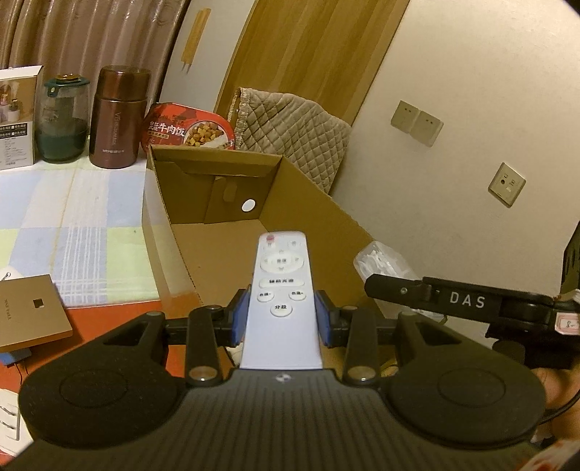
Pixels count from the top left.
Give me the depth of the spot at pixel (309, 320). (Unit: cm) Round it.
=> 12
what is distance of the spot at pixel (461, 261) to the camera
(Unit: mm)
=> 638
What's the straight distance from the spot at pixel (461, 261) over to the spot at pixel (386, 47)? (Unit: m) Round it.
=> 0.74
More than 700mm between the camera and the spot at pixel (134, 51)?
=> yes
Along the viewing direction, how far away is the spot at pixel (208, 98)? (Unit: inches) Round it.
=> 26
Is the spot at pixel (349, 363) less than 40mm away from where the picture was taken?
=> no
